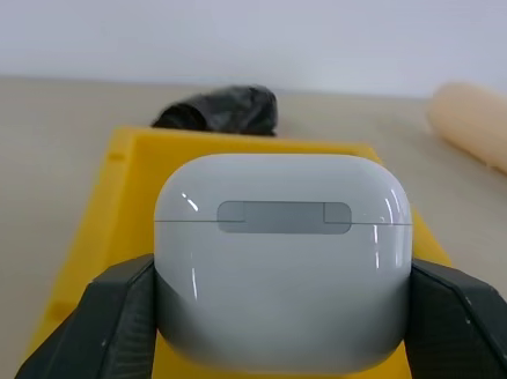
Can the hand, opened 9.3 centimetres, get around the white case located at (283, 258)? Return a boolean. True
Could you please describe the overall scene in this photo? A glossy white earbud case with rounded corners is held between two dark gripper fingers, above a yellow tray or bin. Behind it, a crumpled black item and a rounded, peach-coloured object rest on a beige surface, with a pale wall in the background.
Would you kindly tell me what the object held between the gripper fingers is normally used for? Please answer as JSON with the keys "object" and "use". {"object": "earbud case", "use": "storing and charging wireless earbuds"}
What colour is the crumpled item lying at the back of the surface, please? Black.
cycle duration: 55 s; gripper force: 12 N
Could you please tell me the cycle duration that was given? The cycle duration given is 55 s.
